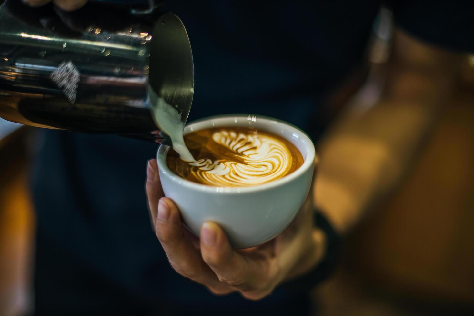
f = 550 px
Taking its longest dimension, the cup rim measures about 10cm.
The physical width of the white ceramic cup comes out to 9cm.
